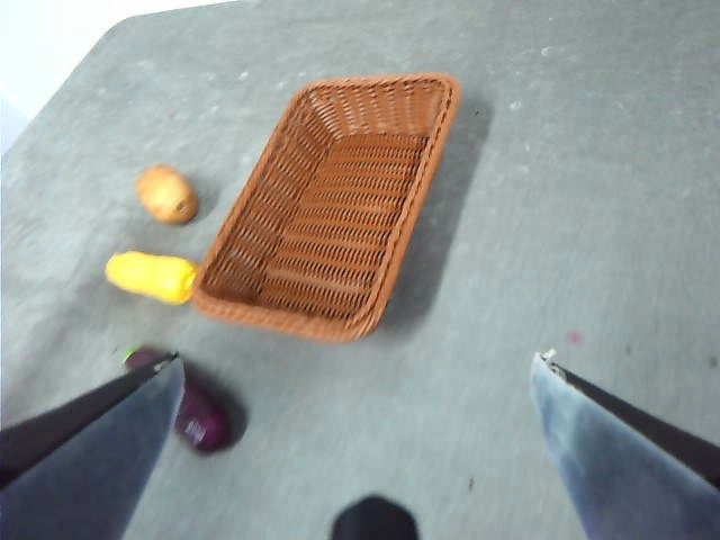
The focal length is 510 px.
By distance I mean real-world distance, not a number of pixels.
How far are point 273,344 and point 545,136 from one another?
0.326m

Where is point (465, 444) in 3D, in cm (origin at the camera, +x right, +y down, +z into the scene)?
(7.0, 12.9, 37.1)

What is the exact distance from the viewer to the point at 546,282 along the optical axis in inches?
16.28

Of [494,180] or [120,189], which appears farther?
[120,189]

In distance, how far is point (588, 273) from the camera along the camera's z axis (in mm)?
406

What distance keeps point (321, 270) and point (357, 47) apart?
1.131 ft

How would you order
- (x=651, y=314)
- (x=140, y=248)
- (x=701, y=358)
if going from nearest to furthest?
(x=701, y=358), (x=651, y=314), (x=140, y=248)

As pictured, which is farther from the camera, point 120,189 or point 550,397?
point 120,189

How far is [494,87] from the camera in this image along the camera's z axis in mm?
547

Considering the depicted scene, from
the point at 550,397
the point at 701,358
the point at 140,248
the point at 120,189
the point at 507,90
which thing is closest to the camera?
the point at 550,397

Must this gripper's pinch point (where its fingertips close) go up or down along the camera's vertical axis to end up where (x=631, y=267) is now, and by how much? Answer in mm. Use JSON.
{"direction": "up", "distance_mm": 27}

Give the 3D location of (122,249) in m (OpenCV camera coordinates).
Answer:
(-0.299, -0.023, 0.617)

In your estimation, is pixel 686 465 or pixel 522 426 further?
pixel 522 426

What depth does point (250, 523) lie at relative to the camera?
0.395 m

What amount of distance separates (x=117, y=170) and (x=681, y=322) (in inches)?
27.11

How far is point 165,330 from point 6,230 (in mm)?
381

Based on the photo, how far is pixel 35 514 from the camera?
75mm

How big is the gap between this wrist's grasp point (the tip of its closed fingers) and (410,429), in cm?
27.6

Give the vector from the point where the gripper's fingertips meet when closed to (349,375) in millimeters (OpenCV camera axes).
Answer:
(-17, 65, 296)

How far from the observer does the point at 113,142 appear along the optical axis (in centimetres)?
74.8

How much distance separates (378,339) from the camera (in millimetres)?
437

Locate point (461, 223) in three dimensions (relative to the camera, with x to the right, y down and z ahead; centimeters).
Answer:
(8.6, -4.2, 47.0)

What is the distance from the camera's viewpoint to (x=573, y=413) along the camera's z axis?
0.365 ft

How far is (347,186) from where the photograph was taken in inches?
21.15

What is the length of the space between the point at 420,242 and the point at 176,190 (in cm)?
29.3

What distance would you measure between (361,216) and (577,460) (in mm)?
414

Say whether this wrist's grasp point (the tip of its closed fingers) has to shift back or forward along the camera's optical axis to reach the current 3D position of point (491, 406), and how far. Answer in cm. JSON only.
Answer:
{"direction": "forward", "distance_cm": 24.5}
